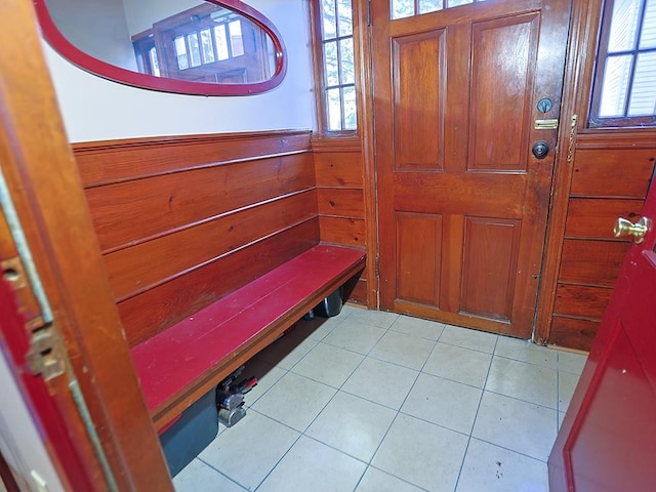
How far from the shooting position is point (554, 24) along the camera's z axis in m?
1.55

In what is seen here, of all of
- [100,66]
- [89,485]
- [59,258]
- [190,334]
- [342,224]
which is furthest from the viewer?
[342,224]

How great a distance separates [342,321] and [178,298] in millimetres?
1112

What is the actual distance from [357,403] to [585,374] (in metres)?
0.92

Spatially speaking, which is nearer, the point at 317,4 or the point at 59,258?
the point at 59,258

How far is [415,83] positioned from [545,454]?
1783 mm

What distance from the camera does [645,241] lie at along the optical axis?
0.84m

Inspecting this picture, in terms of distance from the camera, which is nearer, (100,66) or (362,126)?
(100,66)

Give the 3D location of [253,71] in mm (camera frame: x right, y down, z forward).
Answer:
(-382, -898, 1828)

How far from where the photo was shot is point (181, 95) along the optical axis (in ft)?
4.88

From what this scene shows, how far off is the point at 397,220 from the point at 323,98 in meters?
0.90

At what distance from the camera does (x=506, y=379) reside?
1.73m

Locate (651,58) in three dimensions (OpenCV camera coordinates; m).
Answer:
(1.31, -0.76, 1.44)

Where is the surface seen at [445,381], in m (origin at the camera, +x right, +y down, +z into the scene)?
(0.57, 0.66, 1.74)

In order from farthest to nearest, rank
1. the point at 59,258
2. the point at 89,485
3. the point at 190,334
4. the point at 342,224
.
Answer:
1. the point at 342,224
2. the point at 190,334
3. the point at 89,485
4. the point at 59,258

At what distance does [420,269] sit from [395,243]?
0.22 meters

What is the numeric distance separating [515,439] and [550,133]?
136 cm

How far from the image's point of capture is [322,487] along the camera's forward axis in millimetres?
1269

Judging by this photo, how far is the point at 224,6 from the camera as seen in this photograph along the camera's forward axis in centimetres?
161

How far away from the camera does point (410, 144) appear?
2012mm

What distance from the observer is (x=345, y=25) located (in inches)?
81.1

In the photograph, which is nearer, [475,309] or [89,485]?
[89,485]

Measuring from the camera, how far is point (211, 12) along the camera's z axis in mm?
1581
